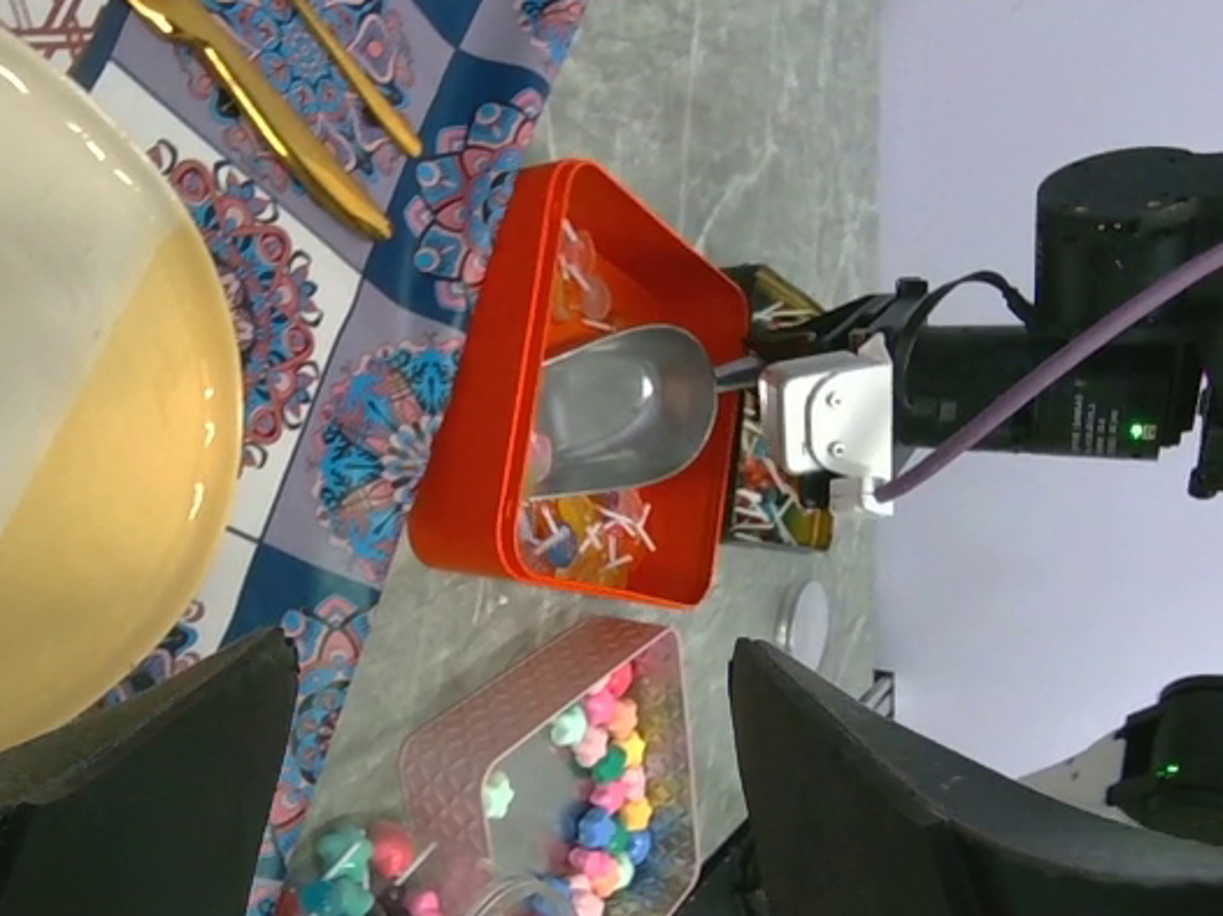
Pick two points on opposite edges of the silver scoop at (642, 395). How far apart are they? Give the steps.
True size: about 7.7 cm
Edge pixels: (636, 329), (651, 482)
Size in pixels = sqrt((651 - 636)^2 + (482 - 329)^2) = 154 px
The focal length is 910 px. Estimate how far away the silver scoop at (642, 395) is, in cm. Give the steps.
Depth = focal length * true size / size in pixels = 910 * 7.7 / 154 = 45.5 cm
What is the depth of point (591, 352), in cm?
43.9
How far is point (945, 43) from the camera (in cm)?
83.1
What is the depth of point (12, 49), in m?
0.246
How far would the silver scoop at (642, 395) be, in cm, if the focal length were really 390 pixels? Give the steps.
Depth = focal length * true size / size in pixels = 390 * 7.7 / 154 = 19.5 cm
